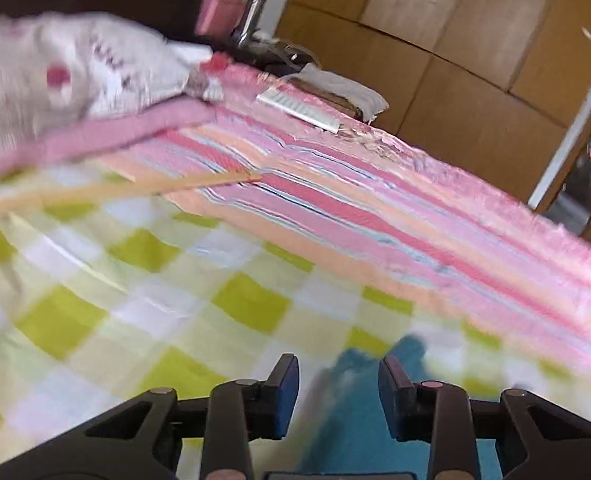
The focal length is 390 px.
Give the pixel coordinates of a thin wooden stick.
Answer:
[101, 191]

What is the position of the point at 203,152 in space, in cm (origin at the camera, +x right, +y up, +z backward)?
(-14.1, 13.4, -57.5)

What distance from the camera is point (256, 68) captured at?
116.4 cm

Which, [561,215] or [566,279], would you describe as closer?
[566,279]

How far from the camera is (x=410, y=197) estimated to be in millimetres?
668

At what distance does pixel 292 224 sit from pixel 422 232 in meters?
0.21

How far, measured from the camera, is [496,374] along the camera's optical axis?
1.062ft

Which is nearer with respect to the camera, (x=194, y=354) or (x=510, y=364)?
(x=194, y=354)

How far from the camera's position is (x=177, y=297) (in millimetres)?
292

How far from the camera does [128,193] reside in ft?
1.36

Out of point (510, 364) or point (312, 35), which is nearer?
point (510, 364)

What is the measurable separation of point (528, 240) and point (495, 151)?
139.8cm

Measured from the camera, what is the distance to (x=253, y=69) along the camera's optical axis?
1.11 metres

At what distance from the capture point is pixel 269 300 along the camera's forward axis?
12.94 inches

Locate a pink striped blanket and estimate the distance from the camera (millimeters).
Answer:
(389, 204), 613 millimeters

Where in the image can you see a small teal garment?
(362, 429)

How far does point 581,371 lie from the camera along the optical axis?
1.236 feet

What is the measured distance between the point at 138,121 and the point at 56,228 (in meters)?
0.28

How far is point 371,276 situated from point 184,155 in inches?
12.70

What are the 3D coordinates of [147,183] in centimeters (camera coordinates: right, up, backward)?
(-18.1, 7.1, -45.0)
